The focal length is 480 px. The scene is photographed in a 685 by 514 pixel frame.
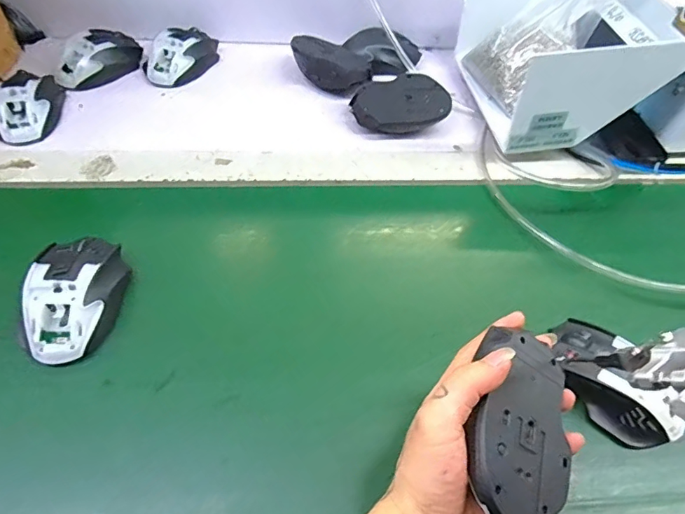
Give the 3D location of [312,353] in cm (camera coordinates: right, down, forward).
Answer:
(-2.6, 8.3, 40.6)

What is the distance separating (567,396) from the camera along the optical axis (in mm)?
310

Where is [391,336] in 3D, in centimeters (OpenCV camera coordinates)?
(4.3, 7.0, 42.1)

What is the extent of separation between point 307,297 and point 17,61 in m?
0.523

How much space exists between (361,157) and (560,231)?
23.6 centimetres

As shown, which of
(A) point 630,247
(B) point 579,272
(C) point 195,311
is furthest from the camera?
(A) point 630,247

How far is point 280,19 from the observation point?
696 mm

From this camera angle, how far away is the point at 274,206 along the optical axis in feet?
1.627

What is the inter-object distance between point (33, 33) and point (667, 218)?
843 millimetres

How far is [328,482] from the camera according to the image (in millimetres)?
350

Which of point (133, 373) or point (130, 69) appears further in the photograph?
point (130, 69)

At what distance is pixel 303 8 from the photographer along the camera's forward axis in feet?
2.225

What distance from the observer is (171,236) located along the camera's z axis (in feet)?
1.522

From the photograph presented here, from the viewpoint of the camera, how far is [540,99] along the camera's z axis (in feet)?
1.669

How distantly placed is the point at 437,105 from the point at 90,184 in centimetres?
39.8

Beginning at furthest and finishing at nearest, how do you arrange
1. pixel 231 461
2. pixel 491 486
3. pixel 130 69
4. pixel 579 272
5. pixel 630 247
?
pixel 130 69, pixel 630 247, pixel 579 272, pixel 231 461, pixel 491 486

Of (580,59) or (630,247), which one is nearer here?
(580,59)

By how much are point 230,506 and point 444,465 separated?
6.44 inches

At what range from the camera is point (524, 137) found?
1.771ft

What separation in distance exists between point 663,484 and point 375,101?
0.467m

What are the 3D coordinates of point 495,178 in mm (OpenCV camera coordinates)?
(176, -90, 546)

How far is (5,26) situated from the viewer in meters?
0.596

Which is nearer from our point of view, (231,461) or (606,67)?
(231,461)
